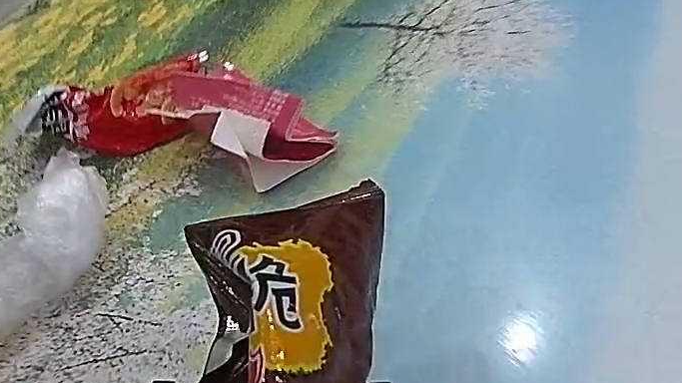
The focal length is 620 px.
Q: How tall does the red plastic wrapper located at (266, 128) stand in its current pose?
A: 34 mm
